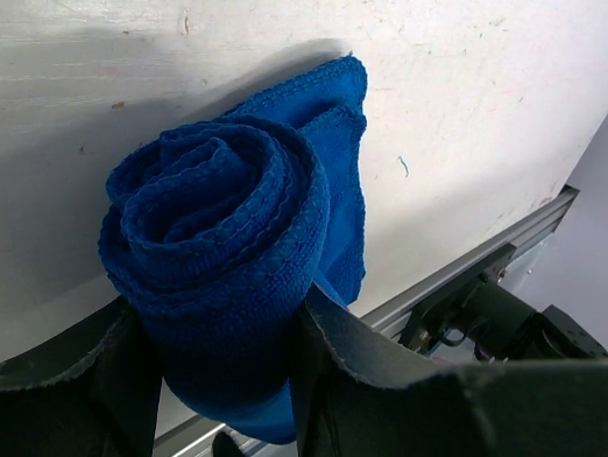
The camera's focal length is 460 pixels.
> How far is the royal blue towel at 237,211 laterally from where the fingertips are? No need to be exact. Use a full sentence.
To be in line with the royal blue towel at 237,211, the fingertips should slide 5 mm right.
